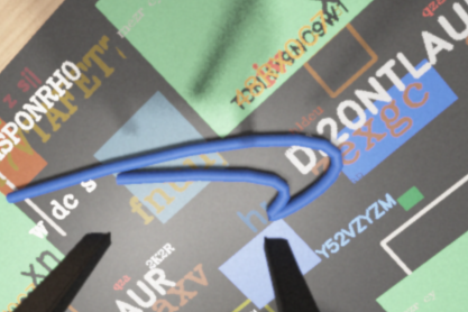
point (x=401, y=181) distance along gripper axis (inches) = 2.4
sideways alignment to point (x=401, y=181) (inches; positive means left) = -4.1
